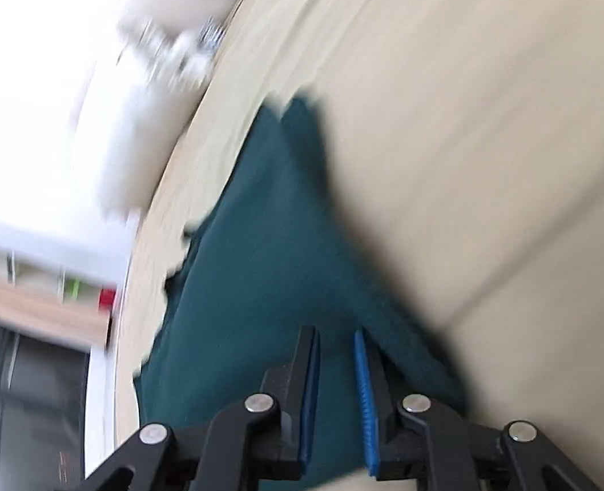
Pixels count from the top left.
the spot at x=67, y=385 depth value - 76.8 inches
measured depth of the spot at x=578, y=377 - 2.3 inches
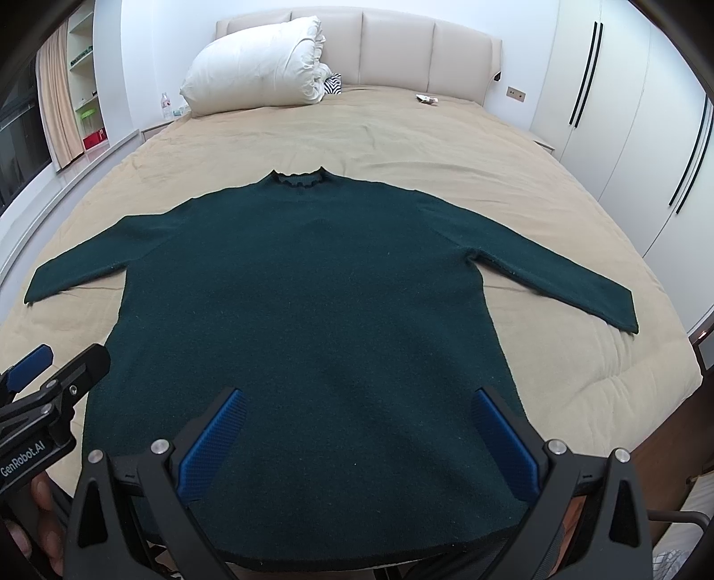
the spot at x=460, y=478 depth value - 6.9 inches
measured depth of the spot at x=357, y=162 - 20.0 inches
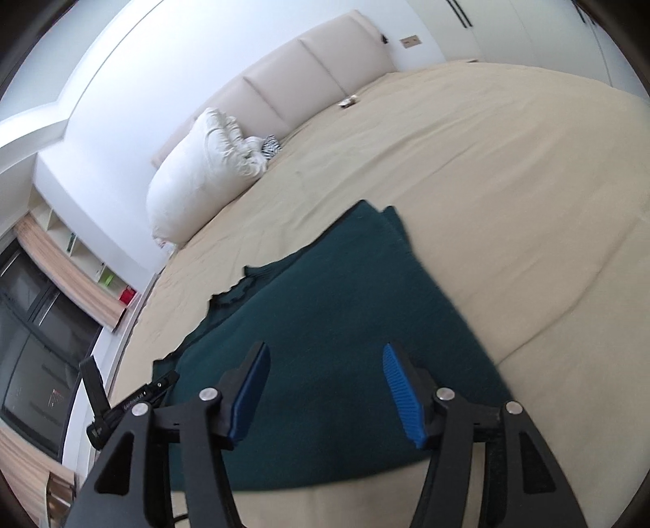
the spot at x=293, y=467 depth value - 5.6 inches
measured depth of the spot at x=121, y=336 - 49.8 inches
